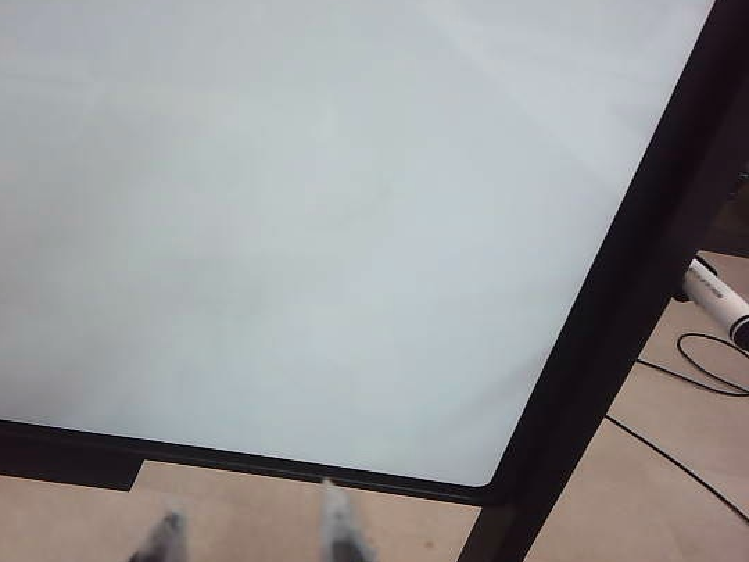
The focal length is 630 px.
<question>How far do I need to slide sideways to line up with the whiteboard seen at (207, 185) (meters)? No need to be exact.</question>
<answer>0.04 meters left, approximately.</answer>
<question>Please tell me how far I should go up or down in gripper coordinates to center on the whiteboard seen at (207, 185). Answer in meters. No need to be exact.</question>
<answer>Go 0.03 meters down.</answer>
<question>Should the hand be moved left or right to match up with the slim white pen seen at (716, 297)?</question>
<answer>I'm going with right.</answer>
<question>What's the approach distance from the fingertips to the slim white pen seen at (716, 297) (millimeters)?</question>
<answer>Approximately 173 millimeters.</answer>
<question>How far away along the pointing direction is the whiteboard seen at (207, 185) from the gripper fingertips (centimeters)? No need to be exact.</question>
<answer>Something like 21 centimeters.</answer>
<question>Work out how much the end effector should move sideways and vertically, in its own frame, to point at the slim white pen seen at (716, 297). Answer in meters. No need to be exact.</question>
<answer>Go 0.18 meters right and 0.07 meters down.</answer>
